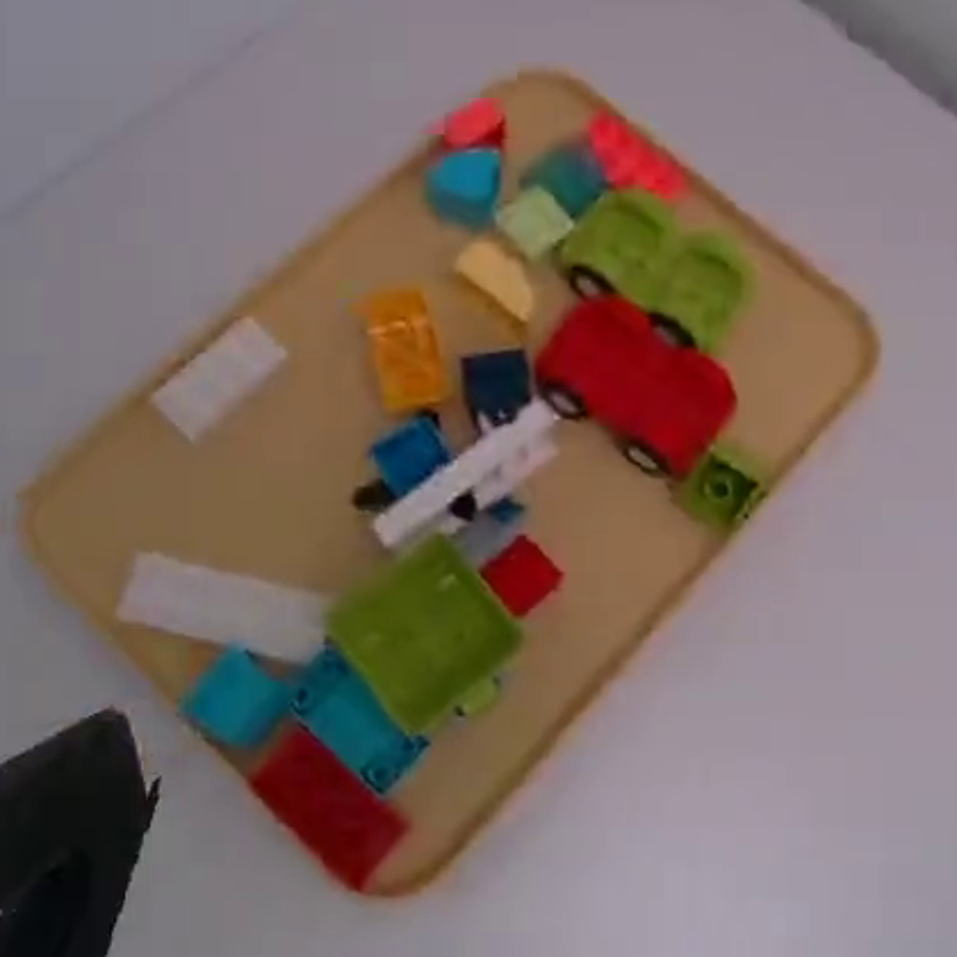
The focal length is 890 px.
What planar nudge makes the fingers point straight at the red block at [329, 803] (millimetres)? left by 103mm, down by 231mm
Ignoring left-right and up-down, how far ahead of the fingers along the approach axis is the white bar (millimetres)? around 283mm
What's the depth of the pale yellow curved block at [497, 279] in this frame (millimetres)? around 445mm
Determine the axial distance between the fingertips and the yellow-orange block at [406, 352]. I need it in millimetres. around 341mm
In which direction and by how much should the end effector translate sideways to align with the yellow-orange block at [406, 352] (millimetres)? left by 82mm
how far left-right is the white bar relative to the hand
I need it in millimetres. left by 48mm
lateral delta fingertips to the pale yellow curved block at [497, 279]
I need it in millimetres. left by 38mm
how far in front of the tool tip is the red block at [329, 803], along the approach
I need it in millimetres. around 196mm
